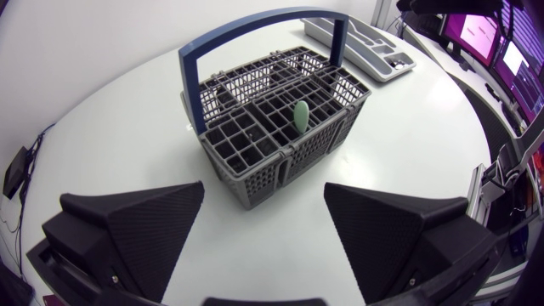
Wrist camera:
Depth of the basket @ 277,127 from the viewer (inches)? 7.6 in
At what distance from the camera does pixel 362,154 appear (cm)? 31.4 cm
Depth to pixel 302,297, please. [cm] 18.5 cm
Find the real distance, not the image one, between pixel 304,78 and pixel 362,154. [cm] 17.9 cm
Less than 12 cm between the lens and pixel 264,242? No
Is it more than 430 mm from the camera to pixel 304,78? No
